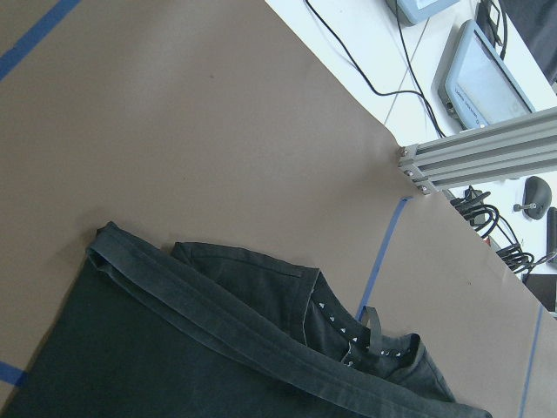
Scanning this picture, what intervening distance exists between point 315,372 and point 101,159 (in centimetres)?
28.0

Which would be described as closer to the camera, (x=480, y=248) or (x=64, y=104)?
(x=64, y=104)

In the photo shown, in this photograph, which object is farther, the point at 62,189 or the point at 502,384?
the point at 502,384

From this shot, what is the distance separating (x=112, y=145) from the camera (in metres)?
0.320

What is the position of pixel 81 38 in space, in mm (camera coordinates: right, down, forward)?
(-154, -135, 314)

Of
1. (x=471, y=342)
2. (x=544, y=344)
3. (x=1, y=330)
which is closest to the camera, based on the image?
(x=1, y=330)

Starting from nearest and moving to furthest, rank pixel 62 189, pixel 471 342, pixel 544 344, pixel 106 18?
pixel 62 189 < pixel 106 18 < pixel 471 342 < pixel 544 344

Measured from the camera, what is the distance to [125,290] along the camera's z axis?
1.022 ft

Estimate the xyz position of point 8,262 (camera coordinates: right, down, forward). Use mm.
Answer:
(-182, 34, 271)

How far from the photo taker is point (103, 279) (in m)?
0.304

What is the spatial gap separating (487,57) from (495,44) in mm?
84

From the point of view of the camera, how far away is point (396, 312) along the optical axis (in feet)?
1.607

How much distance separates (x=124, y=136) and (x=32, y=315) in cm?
14.8

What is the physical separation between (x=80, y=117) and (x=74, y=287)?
127mm

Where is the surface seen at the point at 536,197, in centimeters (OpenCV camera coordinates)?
(58.8, -3.2, 92.1)

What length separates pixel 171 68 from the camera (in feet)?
1.167

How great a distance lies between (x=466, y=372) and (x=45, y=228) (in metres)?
0.547

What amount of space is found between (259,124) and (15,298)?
0.253 metres

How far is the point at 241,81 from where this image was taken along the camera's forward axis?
1.303 ft

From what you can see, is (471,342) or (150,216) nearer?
(150,216)

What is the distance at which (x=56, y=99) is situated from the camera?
0.299 m

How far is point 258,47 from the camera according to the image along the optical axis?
414mm

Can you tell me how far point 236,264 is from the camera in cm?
36.9
